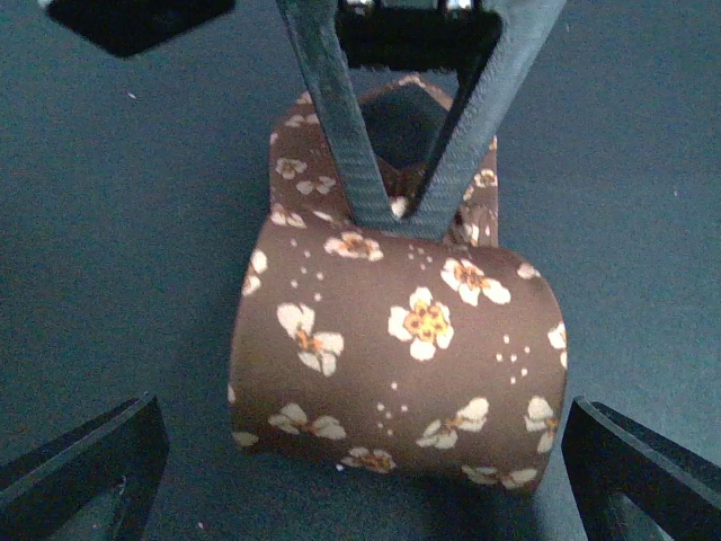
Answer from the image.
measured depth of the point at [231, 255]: 0.150 meters
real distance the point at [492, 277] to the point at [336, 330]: 0.033 meters
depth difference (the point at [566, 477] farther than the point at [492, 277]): 0.023 meters
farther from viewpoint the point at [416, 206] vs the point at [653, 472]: The point at [416, 206]
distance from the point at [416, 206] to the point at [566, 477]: 0.078 meters
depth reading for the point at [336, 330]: 0.077 meters
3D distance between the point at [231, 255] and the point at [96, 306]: 0.045 meters
